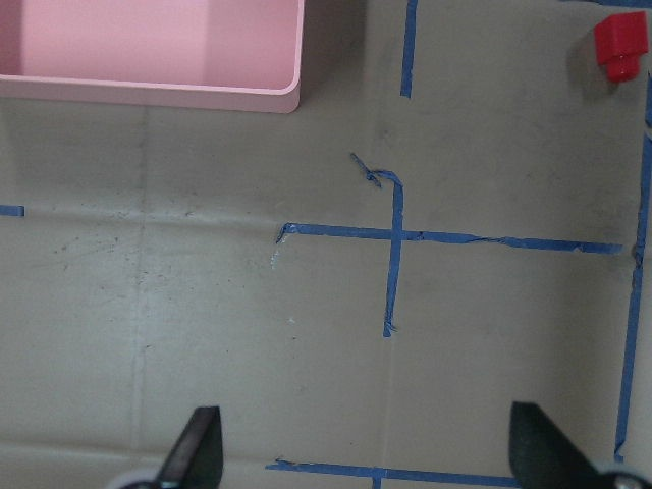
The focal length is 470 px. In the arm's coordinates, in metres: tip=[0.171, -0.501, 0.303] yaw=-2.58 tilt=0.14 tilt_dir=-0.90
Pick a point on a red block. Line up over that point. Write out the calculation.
Red block: at (621, 35)
Spot straight below the gripper: (346, 310)
Error right in the image ≈ 0.254 m
Error up in the image ≈ 0.246 m
Image right, in the arm's axes = (cos(yaw), sin(yaw)) = (cos(-2.58), sin(-2.58)) = (-0.846, -0.533)
Image up, in the arm's axes = (-sin(yaw), cos(yaw)) = (0.533, -0.846)
Move = error right · image right + error up · image up = 0.254 · (-0.846, -0.533) + 0.246 · (0.533, -0.846) = (-0.084, -0.343) m
New position = tip + move = (0.171, -0.501) + (-0.084, -0.343) = (0.087, -0.844) m
Distance to move = √((-0.084)² + (-0.343)²) = 0.353 m
Already lined up (within 0.02 m)? 0.353 ≥ 0.02, so no
